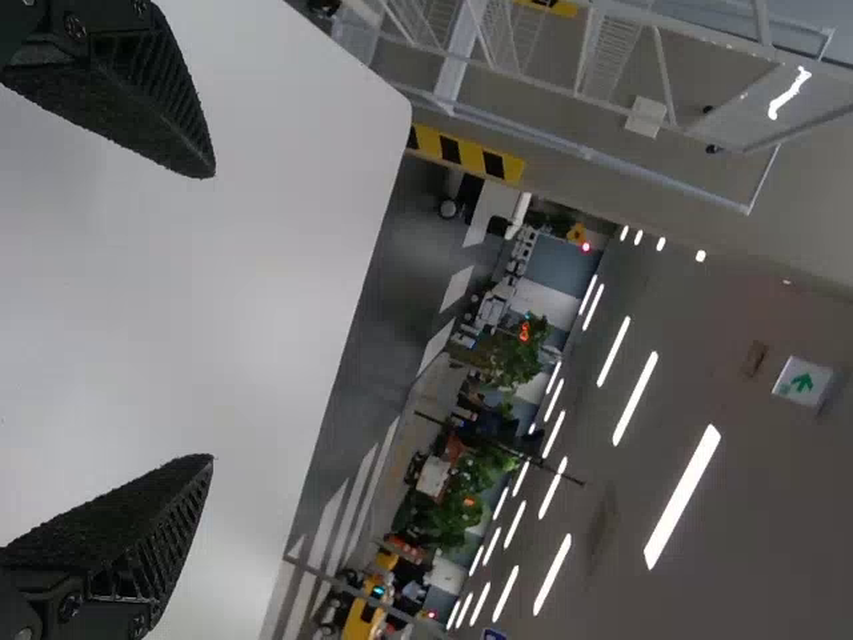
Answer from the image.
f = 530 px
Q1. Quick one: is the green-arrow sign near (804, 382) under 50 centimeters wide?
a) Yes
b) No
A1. a

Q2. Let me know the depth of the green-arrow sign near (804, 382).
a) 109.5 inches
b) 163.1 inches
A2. a

